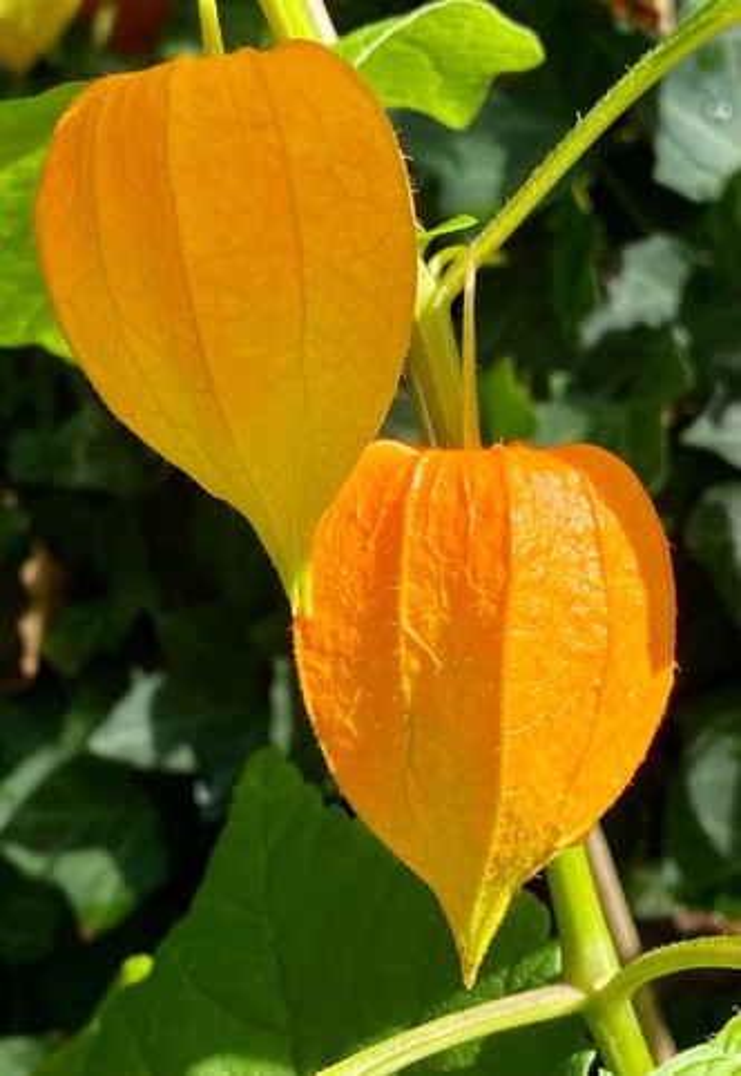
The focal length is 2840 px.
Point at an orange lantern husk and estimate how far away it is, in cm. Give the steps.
Location: (237, 273)
Endpoints: (193, 59), (295, 603)
Span in pixels = √((295 - 193)² + (603 - 59)²) = 553 px
Real span ≈ 5.2 cm
Distance = focal length · real span / span in pixels = 2840 · 5.2 / 553 = 26.7 cm
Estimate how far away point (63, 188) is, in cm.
26.9
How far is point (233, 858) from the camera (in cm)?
36.5
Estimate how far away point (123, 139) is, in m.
0.267
